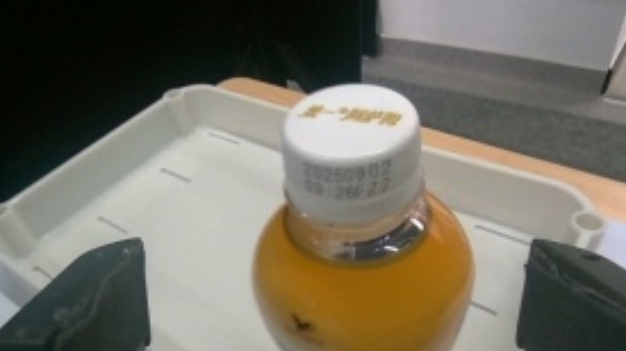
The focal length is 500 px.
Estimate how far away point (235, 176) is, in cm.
37.3
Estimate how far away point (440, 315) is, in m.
0.119
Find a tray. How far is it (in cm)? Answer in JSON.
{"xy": [171, 183], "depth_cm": 37.8}
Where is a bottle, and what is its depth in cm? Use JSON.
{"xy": [363, 254], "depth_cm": 11.4}
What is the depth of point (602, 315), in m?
0.072
